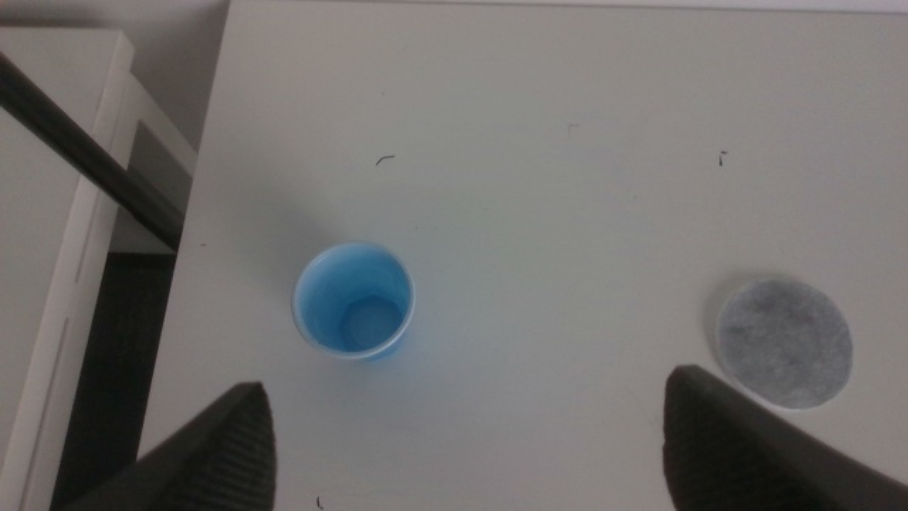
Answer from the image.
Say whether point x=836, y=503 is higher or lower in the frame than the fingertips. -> lower
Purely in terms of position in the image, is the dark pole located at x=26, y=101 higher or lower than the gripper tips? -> higher
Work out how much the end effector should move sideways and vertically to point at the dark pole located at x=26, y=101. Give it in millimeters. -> 213 to the left / 24 up
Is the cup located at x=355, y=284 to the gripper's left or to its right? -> left
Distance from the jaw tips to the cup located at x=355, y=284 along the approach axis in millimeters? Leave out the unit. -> 287
